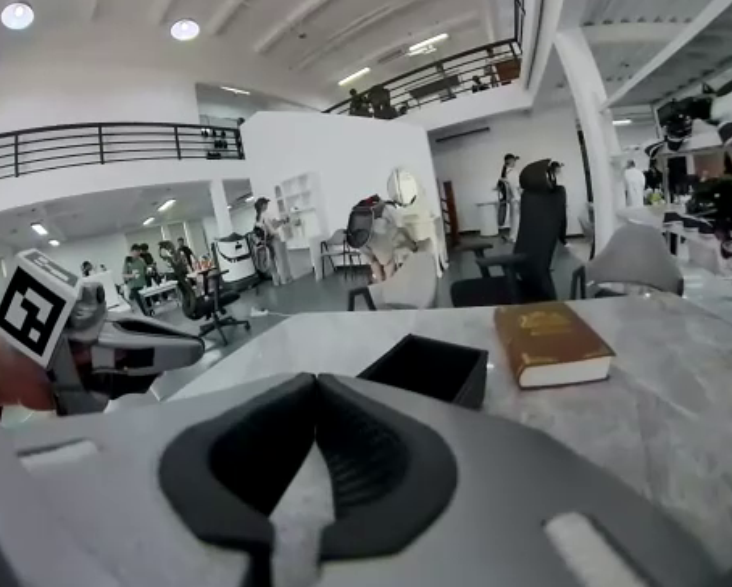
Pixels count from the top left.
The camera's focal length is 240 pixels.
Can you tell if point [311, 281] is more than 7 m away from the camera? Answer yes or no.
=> No.
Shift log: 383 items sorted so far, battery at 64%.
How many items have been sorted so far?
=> So far, 383 items have been sorted.
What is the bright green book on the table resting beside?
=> The book isn't bright green but brown, and it rests beside an open black box.
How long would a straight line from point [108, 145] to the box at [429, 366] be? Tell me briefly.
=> Approximately 5.60 m.
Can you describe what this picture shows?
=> A gripper is held at a marble-patterned table with a book and an open black container on it, in a large two-level room with chairs and several people in the background.
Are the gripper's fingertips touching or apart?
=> Touching; the gripper is closed
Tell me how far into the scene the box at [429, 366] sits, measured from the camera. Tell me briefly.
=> About 0.39 m from the camera.
